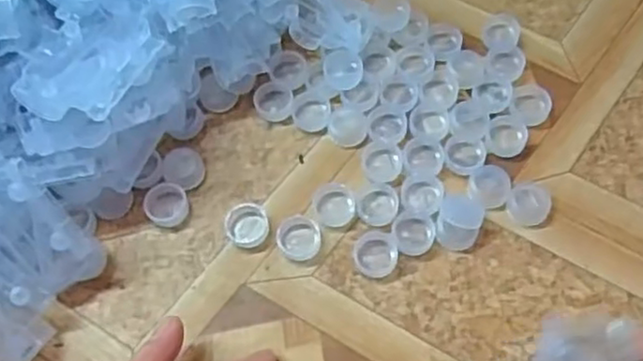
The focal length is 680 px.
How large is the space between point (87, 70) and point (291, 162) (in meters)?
0.104

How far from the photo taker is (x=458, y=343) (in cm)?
29.7

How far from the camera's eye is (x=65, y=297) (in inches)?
12.44

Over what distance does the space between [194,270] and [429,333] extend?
0.113 metres

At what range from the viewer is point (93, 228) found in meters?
0.332

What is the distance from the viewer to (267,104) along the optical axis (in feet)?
1.168

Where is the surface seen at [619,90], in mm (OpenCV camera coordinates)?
(156, -47, 348)

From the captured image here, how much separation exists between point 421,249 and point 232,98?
0.424ft

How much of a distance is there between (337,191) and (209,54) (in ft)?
0.312

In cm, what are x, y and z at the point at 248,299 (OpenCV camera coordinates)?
(-3.3, 5.5, 31.4)

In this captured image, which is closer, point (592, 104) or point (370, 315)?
point (370, 315)

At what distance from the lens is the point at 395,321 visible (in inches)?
11.95

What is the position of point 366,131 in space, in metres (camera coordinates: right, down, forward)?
(0.023, -0.025, 0.344)

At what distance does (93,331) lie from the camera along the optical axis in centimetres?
31.2

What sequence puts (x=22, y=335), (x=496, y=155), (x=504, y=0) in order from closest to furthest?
(x=22, y=335), (x=496, y=155), (x=504, y=0)

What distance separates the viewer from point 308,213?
0.328 m

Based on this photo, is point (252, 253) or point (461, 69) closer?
point (252, 253)

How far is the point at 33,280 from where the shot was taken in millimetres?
303

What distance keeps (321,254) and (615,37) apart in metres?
0.201

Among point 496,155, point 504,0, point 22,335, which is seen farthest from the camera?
point 504,0

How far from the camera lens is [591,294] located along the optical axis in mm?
302

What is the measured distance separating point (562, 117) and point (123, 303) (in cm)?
23.4
